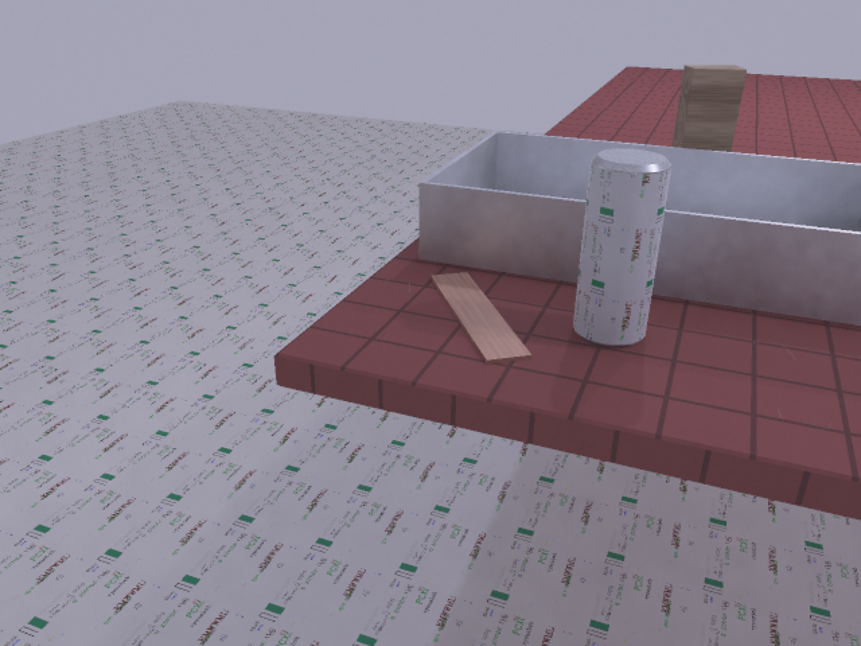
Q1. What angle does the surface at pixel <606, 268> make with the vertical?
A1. About 0°.

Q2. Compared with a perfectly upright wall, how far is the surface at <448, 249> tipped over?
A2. About 0°.

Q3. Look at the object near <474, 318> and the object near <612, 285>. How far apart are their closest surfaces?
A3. About 1.7 in.

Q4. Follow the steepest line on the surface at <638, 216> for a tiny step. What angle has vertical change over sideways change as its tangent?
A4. About 90°.

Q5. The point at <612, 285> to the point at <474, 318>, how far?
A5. About 4.4 in.

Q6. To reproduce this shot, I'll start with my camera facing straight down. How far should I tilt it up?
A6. About 64°.

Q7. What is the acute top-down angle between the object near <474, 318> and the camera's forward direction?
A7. About 15°.

